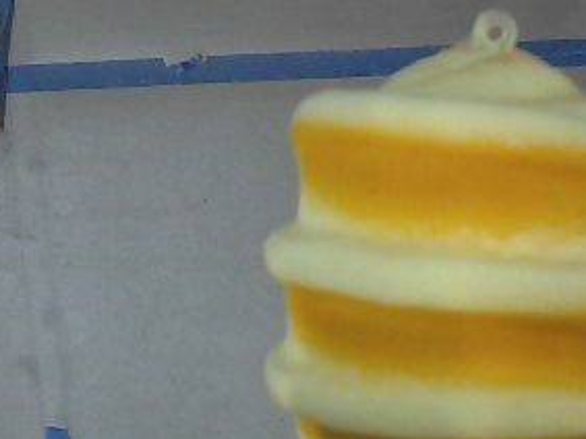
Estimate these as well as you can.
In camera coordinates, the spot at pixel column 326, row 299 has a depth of 0.131 meters.
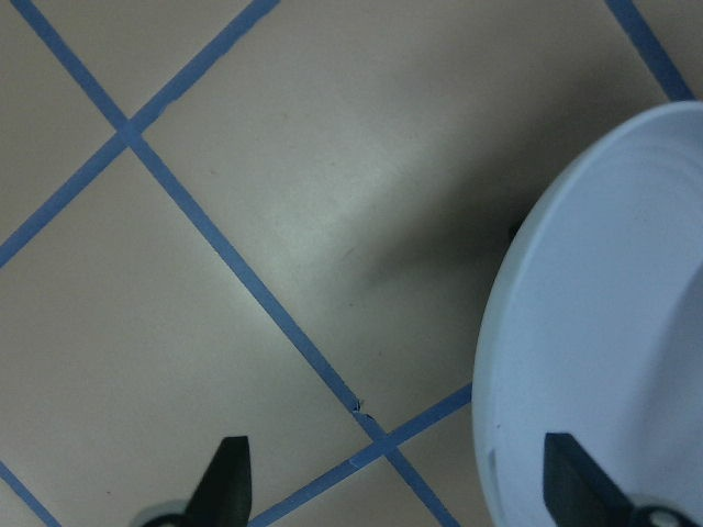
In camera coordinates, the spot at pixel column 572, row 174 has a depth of 0.172 meters.
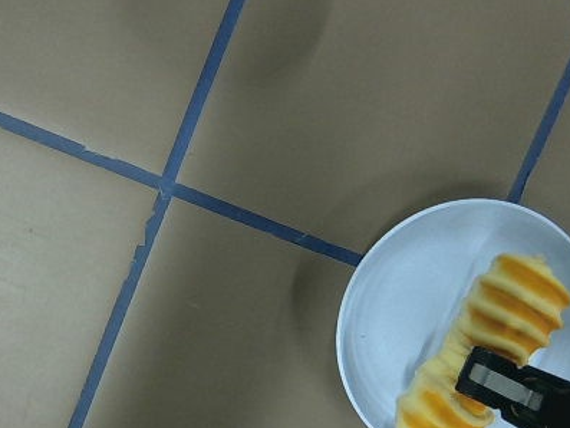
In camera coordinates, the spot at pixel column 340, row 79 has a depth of 0.487 meters.
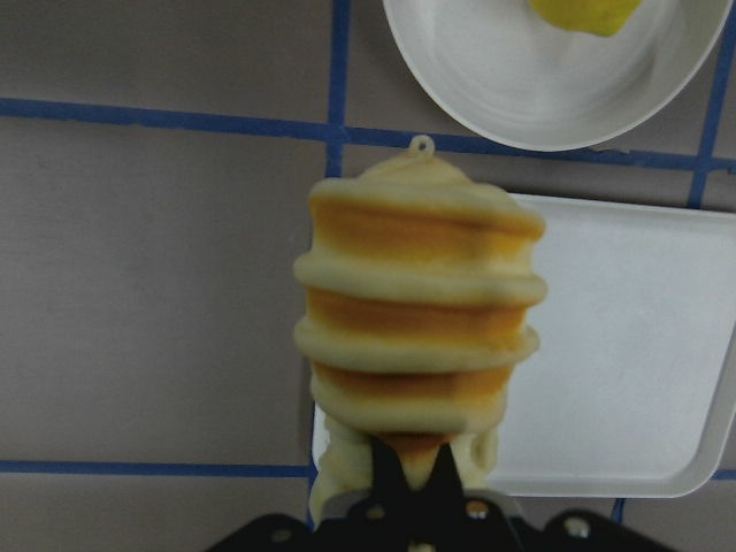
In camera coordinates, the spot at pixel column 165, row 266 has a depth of 0.338 meters.
